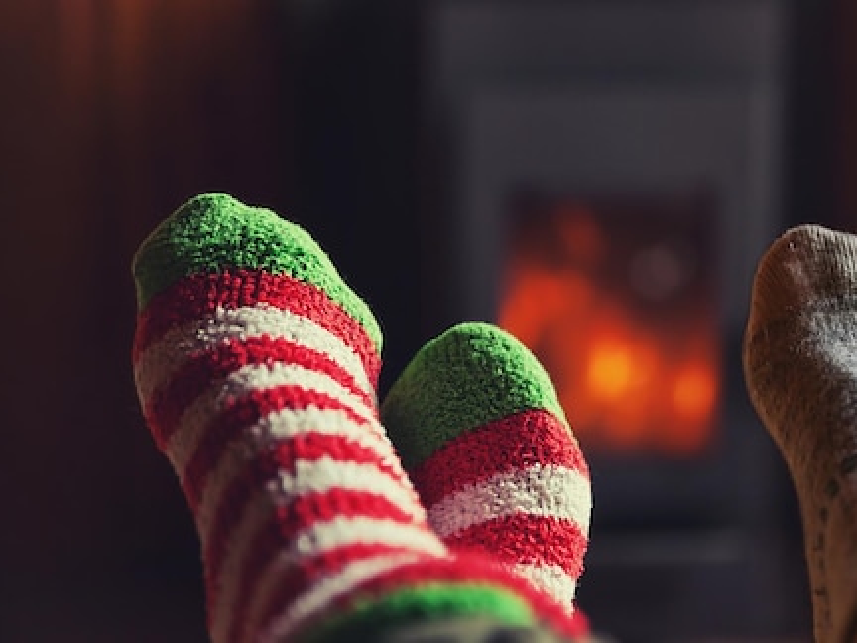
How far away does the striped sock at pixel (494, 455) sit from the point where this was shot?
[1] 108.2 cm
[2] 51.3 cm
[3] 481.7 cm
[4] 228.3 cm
[1] 108.2 cm
